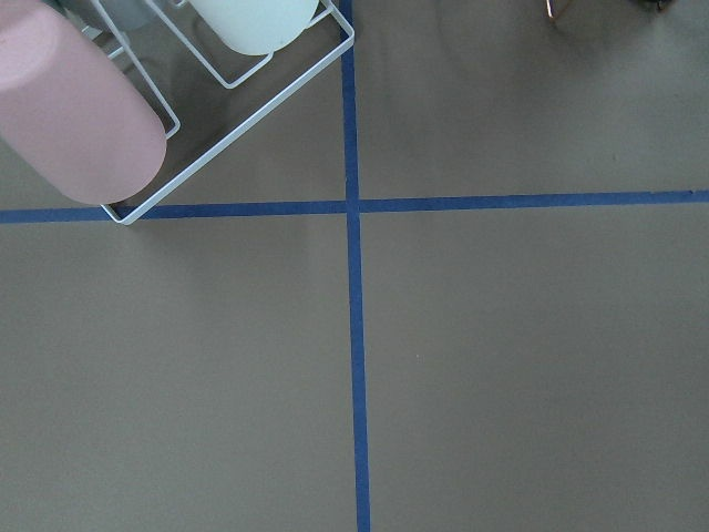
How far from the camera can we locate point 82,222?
0.38 meters

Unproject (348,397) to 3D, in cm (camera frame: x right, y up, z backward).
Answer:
(-0.5, -9.5, -38.1)

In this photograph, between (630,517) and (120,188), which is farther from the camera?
(630,517)

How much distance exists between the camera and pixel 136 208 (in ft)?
1.22

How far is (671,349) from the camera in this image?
0.39 metres

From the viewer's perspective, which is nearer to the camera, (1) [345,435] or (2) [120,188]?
(2) [120,188]

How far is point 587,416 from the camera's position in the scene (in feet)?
1.26

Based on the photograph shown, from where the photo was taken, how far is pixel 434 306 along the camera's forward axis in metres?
0.39

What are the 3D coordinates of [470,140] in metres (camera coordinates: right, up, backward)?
(0.088, 0.098, -0.393)

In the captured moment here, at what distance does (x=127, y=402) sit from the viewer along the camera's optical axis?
37.6 cm

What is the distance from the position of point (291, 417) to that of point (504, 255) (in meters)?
0.20

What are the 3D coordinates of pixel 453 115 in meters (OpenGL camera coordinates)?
(0.075, 0.117, -0.393)

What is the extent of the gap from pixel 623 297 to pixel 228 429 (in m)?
0.31

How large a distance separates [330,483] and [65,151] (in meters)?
0.28

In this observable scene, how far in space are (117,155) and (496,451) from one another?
0.33 metres

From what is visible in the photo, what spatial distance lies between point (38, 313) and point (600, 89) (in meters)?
0.46

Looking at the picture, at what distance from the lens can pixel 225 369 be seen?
1.245ft

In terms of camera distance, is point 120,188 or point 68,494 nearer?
point 120,188

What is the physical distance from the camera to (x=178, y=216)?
0.38 meters

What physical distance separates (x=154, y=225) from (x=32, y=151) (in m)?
0.12

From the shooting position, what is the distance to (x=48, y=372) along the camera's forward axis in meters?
0.38
